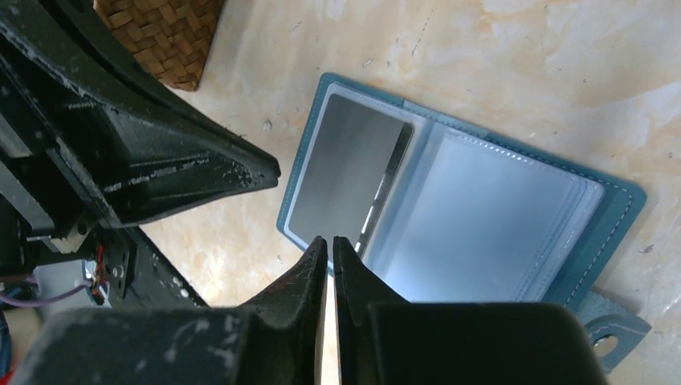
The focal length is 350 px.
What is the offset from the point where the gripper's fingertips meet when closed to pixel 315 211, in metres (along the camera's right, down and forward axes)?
(-0.011, -0.011, 0.052)

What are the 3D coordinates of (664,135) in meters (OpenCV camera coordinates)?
(0.108, -0.020, 0.114)

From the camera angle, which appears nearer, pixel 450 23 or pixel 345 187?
pixel 450 23

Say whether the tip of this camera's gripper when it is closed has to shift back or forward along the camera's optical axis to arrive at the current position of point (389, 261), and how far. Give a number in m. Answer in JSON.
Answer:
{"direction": "forward", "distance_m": 0.023}

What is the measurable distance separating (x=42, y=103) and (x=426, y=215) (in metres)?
0.162

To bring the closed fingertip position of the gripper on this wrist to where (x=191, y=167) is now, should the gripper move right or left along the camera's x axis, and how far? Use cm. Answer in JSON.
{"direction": "left", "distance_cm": 6.9}

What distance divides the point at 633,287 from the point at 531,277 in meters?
0.032

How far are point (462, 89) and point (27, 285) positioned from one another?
0.829 m

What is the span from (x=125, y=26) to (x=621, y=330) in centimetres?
30.1

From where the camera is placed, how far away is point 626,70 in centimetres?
11.9

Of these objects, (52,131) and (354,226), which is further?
(354,226)

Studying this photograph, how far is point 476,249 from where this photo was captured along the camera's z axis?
145 millimetres

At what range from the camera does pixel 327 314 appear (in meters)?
0.102

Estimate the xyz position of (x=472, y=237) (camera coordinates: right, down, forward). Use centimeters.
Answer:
(5.5, 1.8, 14.6)

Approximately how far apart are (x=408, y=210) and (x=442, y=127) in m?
0.041

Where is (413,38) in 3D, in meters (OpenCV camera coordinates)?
(0.035, -0.075, 0.167)

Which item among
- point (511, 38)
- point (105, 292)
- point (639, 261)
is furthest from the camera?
point (105, 292)

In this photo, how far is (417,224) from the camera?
0.161 metres

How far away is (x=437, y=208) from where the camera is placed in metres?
0.155

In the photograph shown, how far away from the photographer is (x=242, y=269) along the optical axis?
261 millimetres

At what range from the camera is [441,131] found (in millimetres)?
152

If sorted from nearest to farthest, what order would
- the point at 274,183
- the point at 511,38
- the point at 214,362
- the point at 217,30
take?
the point at 214,362
the point at 511,38
the point at 274,183
the point at 217,30

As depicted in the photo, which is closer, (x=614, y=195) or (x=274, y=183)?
(x=614, y=195)

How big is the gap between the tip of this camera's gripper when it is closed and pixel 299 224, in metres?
0.065

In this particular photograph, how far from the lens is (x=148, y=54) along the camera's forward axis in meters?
0.239

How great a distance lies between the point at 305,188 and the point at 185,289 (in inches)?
7.41

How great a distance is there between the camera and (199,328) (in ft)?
0.107
